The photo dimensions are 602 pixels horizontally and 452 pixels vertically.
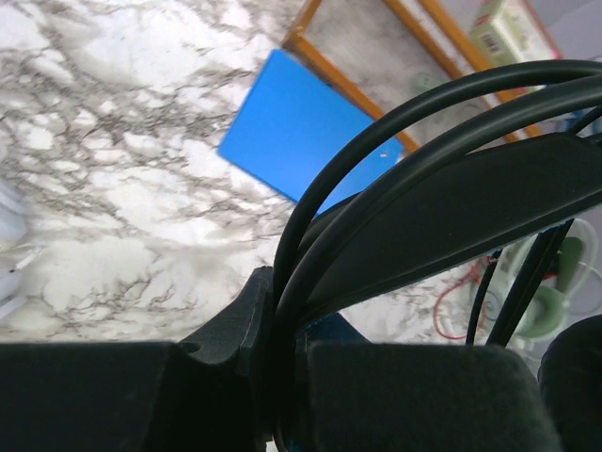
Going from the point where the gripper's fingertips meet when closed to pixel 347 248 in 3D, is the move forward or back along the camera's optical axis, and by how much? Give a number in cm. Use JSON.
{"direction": "back", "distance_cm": 5.6}

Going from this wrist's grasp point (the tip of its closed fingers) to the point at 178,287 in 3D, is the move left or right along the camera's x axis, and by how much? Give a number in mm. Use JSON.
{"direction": "left", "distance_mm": 132}

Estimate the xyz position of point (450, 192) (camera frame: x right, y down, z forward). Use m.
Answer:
(0.037, -0.010, 0.093)

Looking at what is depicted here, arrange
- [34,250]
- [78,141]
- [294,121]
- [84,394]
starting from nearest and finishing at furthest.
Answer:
[84,394], [34,250], [78,141], [294,121]

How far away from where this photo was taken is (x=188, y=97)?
412 millimetres

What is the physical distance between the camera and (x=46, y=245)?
0.344 metres

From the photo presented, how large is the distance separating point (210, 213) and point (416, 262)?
36.5cm

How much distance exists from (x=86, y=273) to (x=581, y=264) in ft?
2.547

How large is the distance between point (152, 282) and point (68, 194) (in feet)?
0.390

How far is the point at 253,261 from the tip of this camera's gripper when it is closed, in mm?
305

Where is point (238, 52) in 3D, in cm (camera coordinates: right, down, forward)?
(-7.9, -21.4, 44.1)

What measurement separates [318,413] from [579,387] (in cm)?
17.9

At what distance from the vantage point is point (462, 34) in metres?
0.405

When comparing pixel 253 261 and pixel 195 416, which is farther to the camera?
pixel 253 261

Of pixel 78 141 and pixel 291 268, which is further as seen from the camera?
pixel 78 141

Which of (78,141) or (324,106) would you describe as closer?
(78,141)

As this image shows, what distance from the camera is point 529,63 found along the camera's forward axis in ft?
0.290

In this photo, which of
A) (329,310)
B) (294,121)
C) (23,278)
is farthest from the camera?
(294,121)

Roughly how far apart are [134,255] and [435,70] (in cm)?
53.5

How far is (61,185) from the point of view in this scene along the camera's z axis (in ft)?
1.149

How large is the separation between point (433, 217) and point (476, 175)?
1.7 cm

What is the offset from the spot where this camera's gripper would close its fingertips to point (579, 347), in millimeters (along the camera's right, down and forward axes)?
(136, 36, 21)

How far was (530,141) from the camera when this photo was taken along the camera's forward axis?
9.6cm

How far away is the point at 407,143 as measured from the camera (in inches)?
21.70

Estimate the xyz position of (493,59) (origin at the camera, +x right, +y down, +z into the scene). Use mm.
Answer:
(220, -198, 424)

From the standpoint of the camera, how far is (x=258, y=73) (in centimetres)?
45.4

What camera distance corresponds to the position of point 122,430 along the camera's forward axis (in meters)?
0.030
